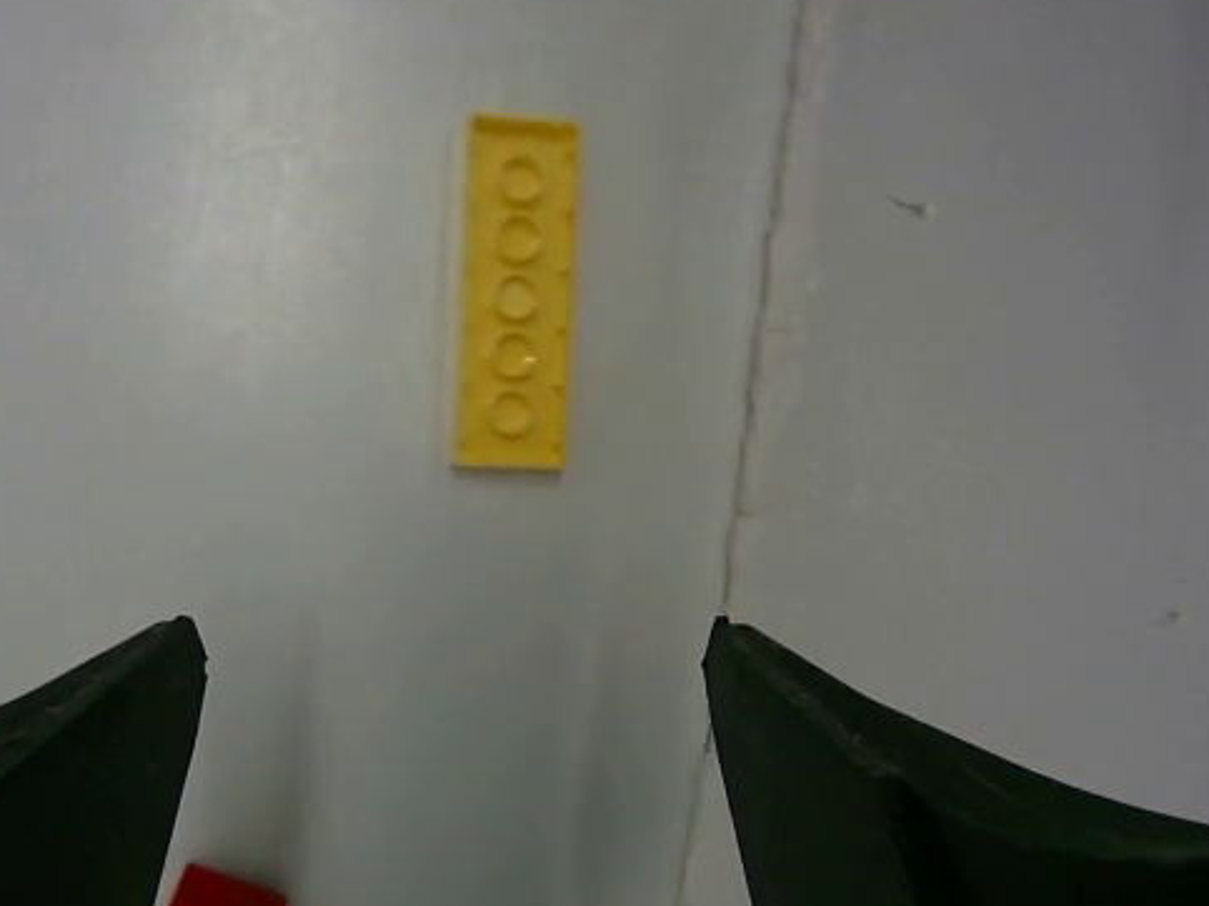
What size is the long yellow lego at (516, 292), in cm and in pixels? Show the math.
Actual size ~ 9.7 cm
Edges: (509, 466), (525, 118)
Size in the image = sqrt((525 - 509)**2 + (466 - 118)**2) = 348 px
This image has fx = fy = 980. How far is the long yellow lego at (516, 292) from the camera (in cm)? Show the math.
Depth = focal length * actual size / size in the image = 980 * 9.7 / 348 = 27.3 cm
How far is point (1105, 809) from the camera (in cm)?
8.1
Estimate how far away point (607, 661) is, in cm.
29.6
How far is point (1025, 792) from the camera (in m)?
0.083
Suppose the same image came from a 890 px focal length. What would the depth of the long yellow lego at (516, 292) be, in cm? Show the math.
Depth = focal length * actual size / size in the image = 890 * 9.7 / 348 = 24.8 cm
